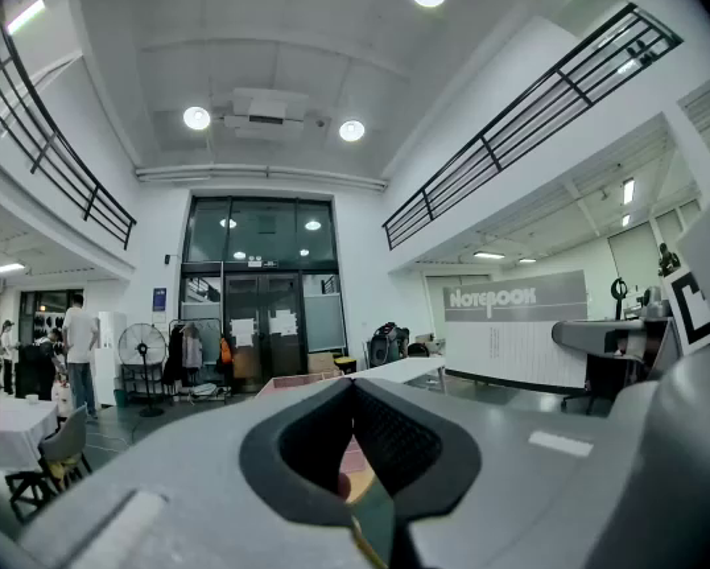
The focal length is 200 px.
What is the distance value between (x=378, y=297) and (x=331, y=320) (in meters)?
1.192

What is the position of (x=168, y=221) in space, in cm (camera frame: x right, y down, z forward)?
(-395.1, -134.2, 313.1)

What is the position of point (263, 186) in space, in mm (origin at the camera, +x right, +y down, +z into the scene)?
(-2138, -2293, 4101)

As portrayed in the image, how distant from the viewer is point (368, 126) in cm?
364.5

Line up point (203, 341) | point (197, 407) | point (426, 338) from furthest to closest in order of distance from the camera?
point (426, 338), point (203, 341), point (197, 407)

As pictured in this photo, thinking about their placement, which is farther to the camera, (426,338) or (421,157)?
(426,338)

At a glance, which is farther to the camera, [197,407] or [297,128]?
[297,128]

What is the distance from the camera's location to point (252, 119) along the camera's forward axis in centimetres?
254.1

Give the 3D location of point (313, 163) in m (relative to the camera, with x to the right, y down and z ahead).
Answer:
(-1.011, -2.999, 4.369)

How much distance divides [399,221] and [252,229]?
134.56 inches

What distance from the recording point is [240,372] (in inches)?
134.74

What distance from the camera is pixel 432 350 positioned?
13.382 feet

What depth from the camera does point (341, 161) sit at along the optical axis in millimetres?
4651

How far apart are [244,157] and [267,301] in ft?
11.059

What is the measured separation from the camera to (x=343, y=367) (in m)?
3.630

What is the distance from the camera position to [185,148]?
9.811 feet

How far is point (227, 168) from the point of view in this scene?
3.502m

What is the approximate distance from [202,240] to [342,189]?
3.639 m

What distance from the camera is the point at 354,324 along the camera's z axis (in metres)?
4.255

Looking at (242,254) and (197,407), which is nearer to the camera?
(197,407)

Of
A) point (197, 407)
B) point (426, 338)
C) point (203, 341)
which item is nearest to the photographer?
point (197, 407)

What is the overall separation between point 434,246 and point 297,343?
331.0cm

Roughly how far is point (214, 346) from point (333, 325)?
2494 mm
